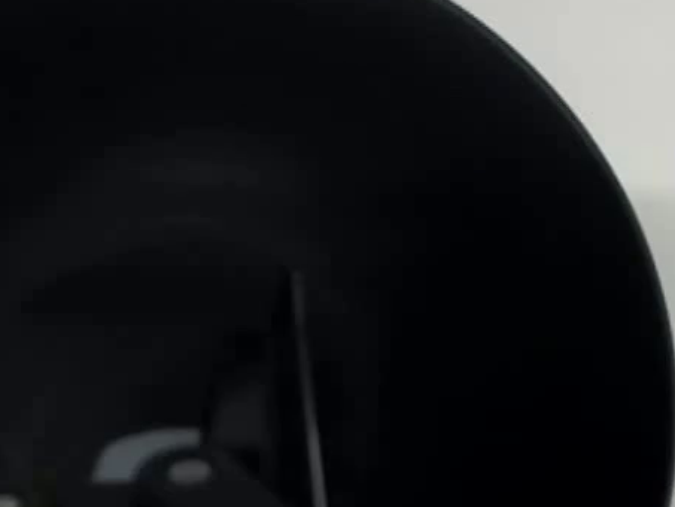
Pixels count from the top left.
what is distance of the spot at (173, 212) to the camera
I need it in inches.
~11.5 in
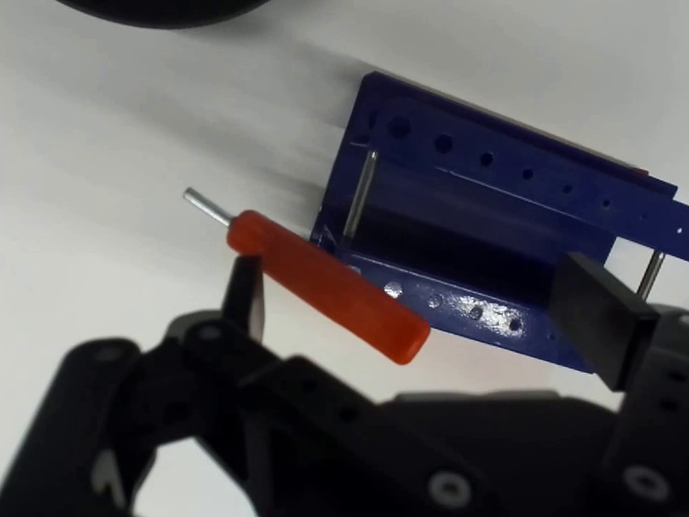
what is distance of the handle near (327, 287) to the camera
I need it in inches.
~7.2 in
